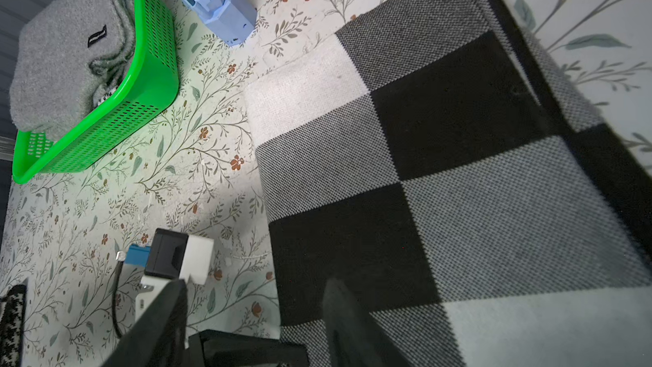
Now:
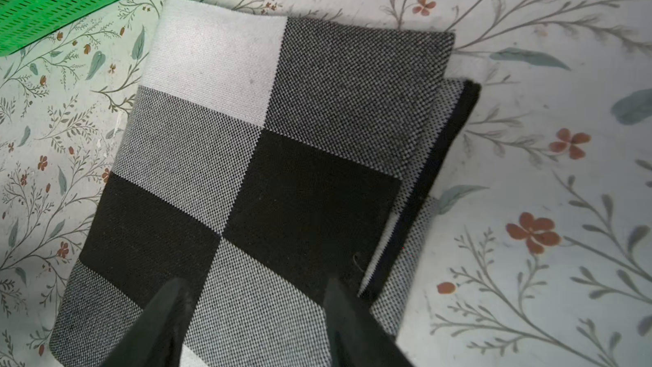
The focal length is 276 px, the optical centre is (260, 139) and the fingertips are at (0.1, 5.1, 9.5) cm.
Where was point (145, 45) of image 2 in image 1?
[164, 146]
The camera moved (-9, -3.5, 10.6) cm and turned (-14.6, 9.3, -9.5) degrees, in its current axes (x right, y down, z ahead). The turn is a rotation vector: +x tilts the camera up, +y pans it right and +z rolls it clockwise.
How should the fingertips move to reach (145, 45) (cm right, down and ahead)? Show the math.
In image 1: (164, 146)
Lens distortion: small
With the camera's turn undone = (164, 146) rotated by (14.6, -9.3, 9.5) degrees = (112, 50)
Parallax in x = 112 - 145 = -33 px
Pixels from centre = 112 - 260 = -148 px
Depth = (focal length * move right - pixels from centre * move ahead) / parallax = (276 * (-9) - (-148) * 10.6) / (-33) = (-2484 - (-1568.8)) / (-33) = -915.2 / (-33) = 27.7 cm
Right of the camera ≈ -11.5 cm
Down from the camera ≈ -8.8 cm
From the fingertips = (right, down, depth) - fingertips = (-11.5, -8.8, 27.7) - (0.1, 5.1, 9.5) = (-11.6, -13.9, 18.2) cm
Would the fingertips close on that exact spot? no
